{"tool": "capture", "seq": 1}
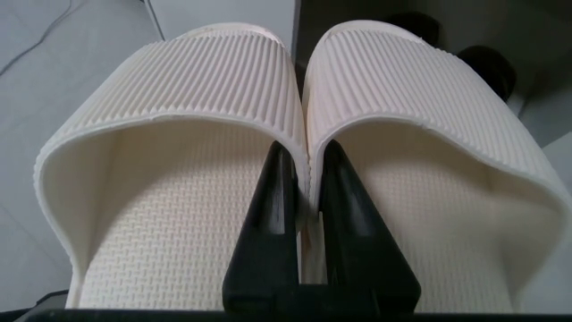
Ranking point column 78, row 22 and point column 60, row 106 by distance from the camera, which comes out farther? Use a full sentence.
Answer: When point column 78, row 22 and point column 60, row 106 are compared by camera distance, the farther is point column 78, row 22.
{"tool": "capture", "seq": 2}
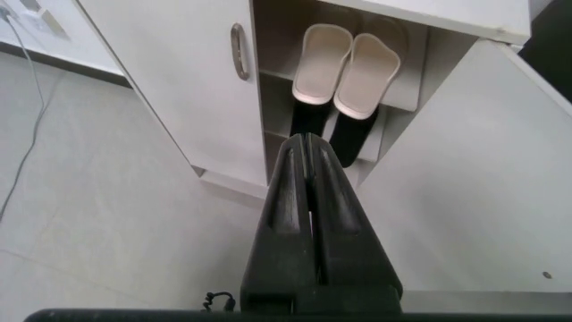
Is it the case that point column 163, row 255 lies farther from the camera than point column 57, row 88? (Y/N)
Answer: N.
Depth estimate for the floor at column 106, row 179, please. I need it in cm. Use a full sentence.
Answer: In camera coordinates, the floor at column 106, row 179 has a depth of 110 cm.
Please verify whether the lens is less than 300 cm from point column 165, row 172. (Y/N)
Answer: Y.
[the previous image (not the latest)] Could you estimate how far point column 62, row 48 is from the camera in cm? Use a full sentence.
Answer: The depth at point column 62, row 48 is 101 cm.
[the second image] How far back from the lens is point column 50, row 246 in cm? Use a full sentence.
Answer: In camera coordinates, point column 50, row 246 has a depth of 102 cm.
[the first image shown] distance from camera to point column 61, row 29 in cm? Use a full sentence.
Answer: The image puts point column 61, row 29 at a depth of 106 cm.
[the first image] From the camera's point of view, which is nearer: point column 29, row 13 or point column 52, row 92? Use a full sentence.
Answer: Out of point column 29, row 13 and point column 52, row 92, closest to the camera is point column 52, row 92.
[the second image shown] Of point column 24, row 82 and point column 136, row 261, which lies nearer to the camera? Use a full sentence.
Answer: Comparing point column 24, row 82 with point column 136, row 261, the nearer to the camera is point column 136, row 261.
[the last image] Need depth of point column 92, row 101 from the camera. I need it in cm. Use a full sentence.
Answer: The distance from the camera to point column 92, row 101 is 121 cm.
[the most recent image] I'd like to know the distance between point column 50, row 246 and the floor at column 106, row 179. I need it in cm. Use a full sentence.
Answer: A string stretched from point column 50, row 246 to the floor at column 106, row 179 would measure 29 cm.
